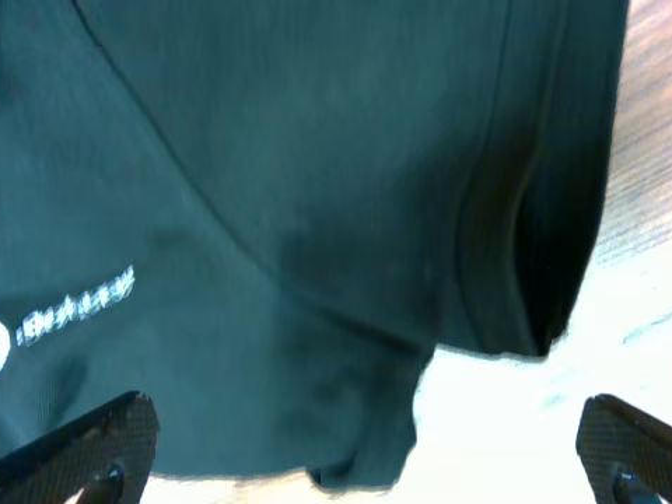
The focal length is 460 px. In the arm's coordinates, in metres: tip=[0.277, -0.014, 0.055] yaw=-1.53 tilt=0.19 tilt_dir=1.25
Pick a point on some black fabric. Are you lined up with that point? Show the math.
Black fabric: at (329, 158)
Spot straight below the gripper: (400, 287)
Gap right in the picture: about -0.024 m
Gap up in the picture: about 0.042 m
Picture right, in the arm's axes = (cos(yaw), sin(yaw)) = (cos(-1.53), sin(-1.53)) = (0.041, -0.999)
Picture up, in the arm's axes = (-sin(yaw), cos(yaw)) = (0.999, 0.041)
Move = gap right * picture right + gap up * picture up = -0.024 * (0.041, -0.999) + 0.042 * (0.999, 0.041) = (0.041, 0.026) m
Goal = tip + move = (0.277, -0.014) + (0.041, 0.026) = (0.318, 0.012) m
Length of the move = sqrt(0.041^2 + 0.026^2) = 0.049 m
Lined up (within 0.02 m)? 0.049 >= 0.02, so no
